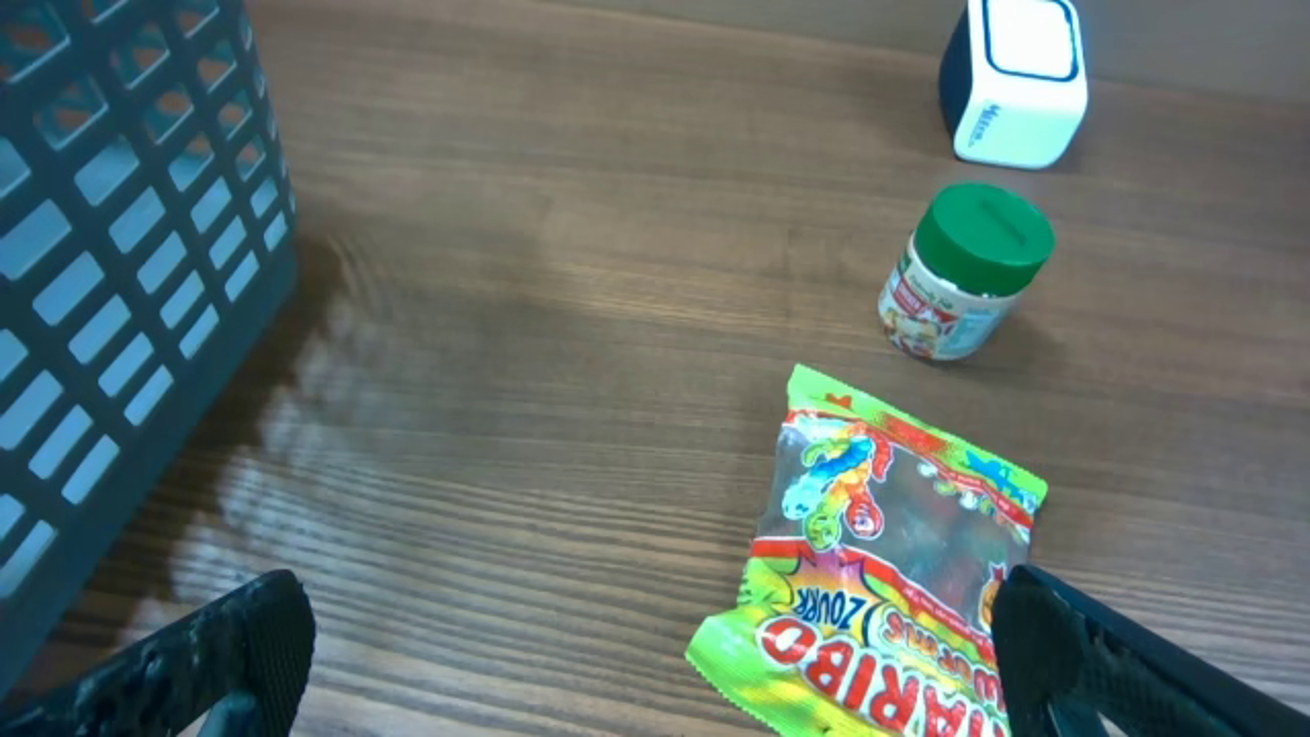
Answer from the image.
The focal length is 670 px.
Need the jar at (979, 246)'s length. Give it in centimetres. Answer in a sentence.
It's 10.3cm long.
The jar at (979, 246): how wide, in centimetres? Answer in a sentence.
It measures about 6.4cm.
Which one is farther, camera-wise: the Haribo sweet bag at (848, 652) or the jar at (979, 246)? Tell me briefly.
Looks like the jar.
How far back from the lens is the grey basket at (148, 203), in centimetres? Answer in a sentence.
It's roughly 25.2cm from the lens.
